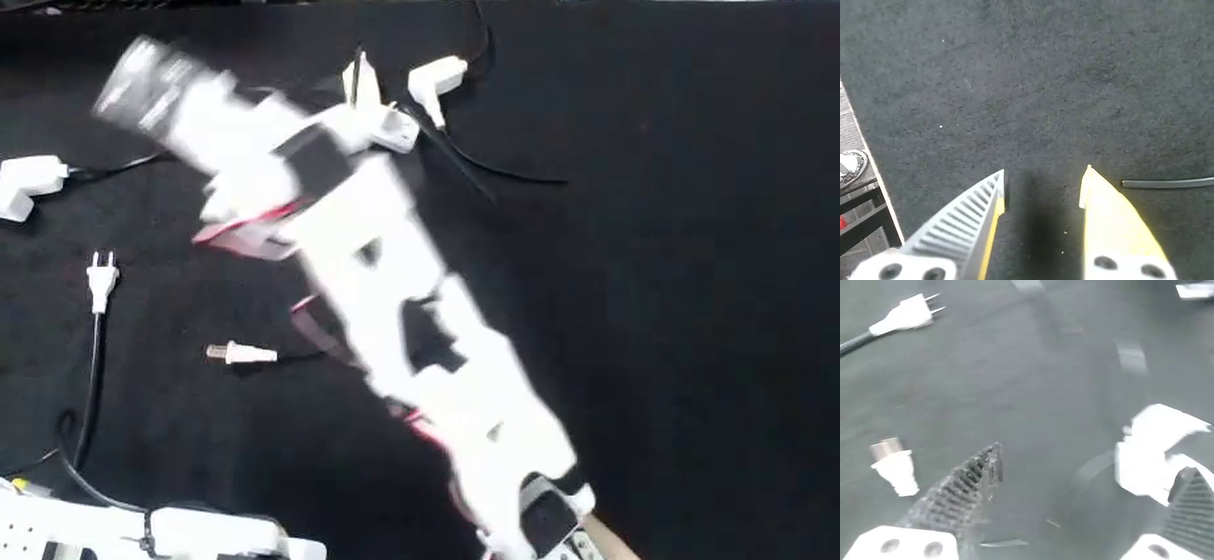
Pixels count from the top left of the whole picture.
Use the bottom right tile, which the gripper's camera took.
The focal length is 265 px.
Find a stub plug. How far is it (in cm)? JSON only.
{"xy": [895, 469], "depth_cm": 24.9}
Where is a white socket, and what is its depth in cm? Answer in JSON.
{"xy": [1155, 455], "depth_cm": 30.6}
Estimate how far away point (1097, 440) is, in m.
0.298
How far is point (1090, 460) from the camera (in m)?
0.294
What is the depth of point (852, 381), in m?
0.248
